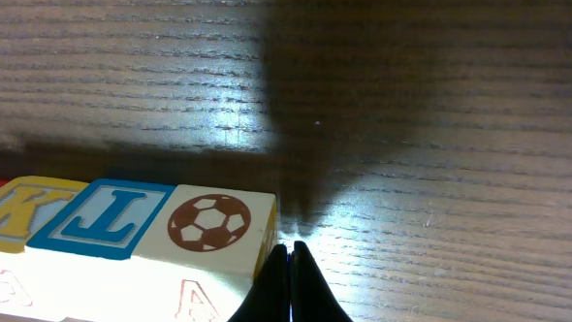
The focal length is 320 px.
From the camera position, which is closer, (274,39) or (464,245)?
(274,39)

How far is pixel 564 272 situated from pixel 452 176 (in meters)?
0.051

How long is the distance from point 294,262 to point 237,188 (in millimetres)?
29

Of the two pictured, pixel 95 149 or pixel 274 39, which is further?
pixel 95 149

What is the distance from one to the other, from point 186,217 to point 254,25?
0.052 metres

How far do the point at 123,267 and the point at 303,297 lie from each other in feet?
0.142

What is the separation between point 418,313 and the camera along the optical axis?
0.115 metres

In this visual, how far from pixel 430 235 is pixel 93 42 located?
4.19 inches

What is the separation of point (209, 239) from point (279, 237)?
31 mm

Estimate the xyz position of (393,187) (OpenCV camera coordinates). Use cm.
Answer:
(3.0, 0.7, 8.7)

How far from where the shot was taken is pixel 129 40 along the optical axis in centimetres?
7.5

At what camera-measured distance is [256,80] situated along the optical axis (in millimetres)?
77

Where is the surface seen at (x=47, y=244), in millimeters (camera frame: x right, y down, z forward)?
(-59, 21, 77)

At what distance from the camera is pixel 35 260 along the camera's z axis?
0.254 feet

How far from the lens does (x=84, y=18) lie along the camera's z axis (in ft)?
0.244

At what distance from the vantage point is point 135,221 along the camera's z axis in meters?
0.083

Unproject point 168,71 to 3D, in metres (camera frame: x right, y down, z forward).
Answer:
(-0.030, -0.023, 0.079)

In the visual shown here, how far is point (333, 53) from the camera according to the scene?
7.1 cm

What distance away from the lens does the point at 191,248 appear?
76 millimetres

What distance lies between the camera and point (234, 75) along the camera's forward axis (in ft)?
0.252

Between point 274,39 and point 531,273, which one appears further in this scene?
point 531,273
